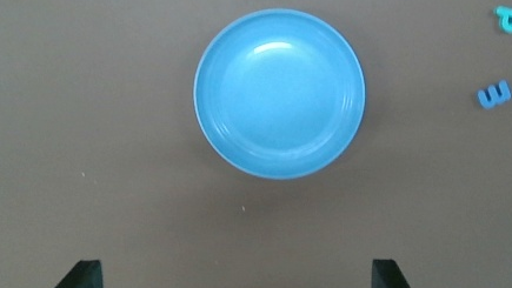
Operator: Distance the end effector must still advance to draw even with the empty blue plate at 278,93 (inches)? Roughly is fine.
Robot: 15
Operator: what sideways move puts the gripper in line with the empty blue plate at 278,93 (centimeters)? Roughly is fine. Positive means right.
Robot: 2
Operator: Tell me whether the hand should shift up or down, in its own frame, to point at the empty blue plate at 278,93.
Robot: up
